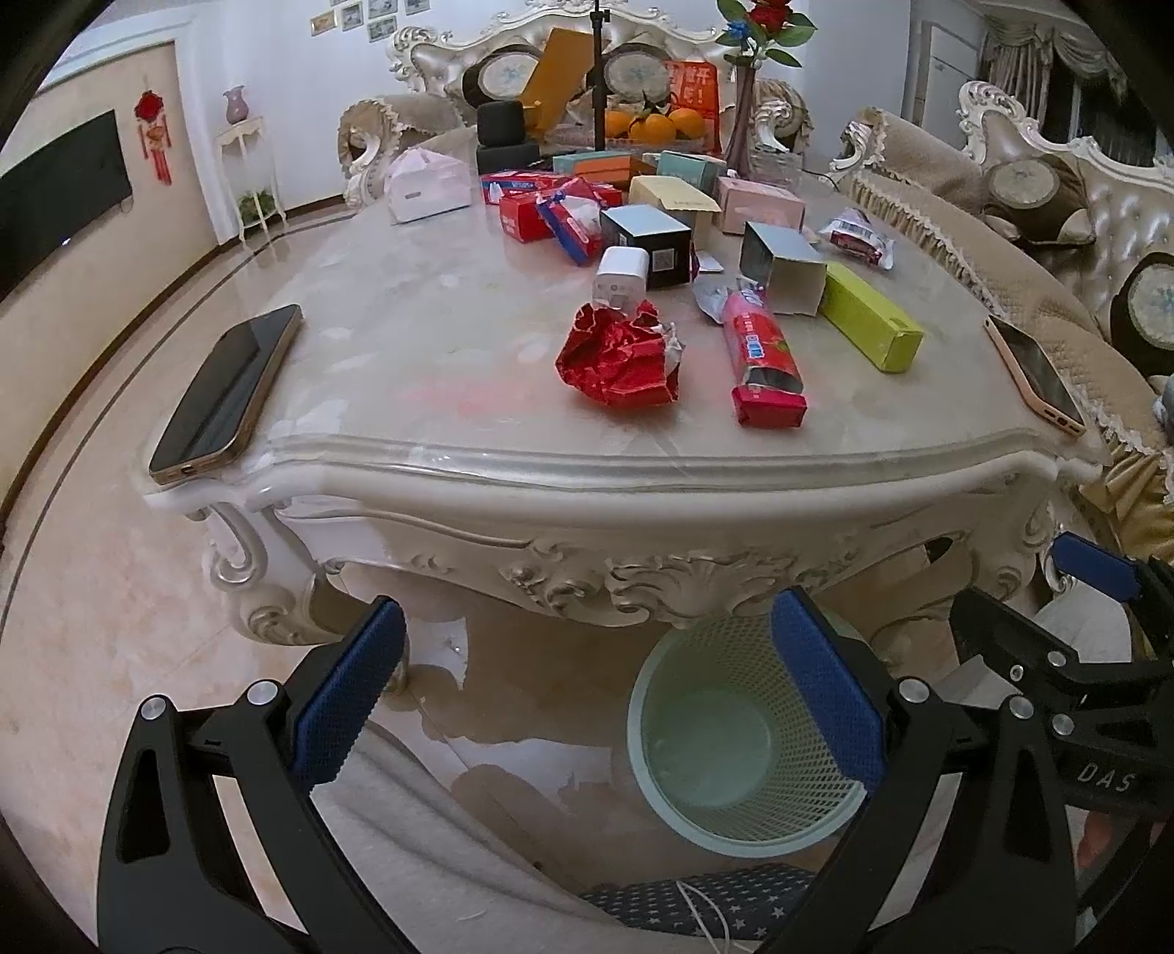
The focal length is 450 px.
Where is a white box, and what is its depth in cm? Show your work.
Position in the image: (618, 277)
Edges: (595, 273), (647, 284)
Size in pixels = sqrt((647 - 595)^2 + (284 - 273)^2) = 53 px
Physical size: about 2.6 cm
Distance = focal length * physical size / size in pixels = 450 * 2.6 / 53 = 22.1 cm
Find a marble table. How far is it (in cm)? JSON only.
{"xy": [513, 456], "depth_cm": 18.1}
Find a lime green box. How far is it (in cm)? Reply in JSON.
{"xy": [868, 324], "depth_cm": 22.0}
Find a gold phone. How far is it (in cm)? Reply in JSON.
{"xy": [228, 385], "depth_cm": 20.7}
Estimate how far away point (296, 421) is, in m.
0.200
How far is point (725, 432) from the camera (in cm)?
18.7
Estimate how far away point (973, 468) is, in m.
0.182
